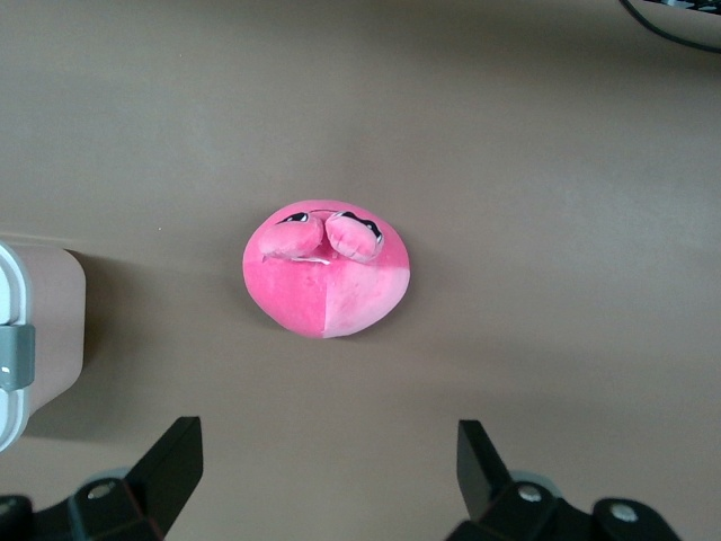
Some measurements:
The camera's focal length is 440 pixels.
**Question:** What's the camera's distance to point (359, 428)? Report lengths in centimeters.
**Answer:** 58.9 cm

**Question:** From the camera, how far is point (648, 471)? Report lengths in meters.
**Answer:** 0.596 m

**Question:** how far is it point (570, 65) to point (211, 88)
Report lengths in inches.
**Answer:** 17.9 in

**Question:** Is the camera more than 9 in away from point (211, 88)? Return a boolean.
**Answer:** True

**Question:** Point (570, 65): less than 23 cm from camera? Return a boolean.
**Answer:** False

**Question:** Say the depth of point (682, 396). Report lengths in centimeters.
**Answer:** 58.6 cm

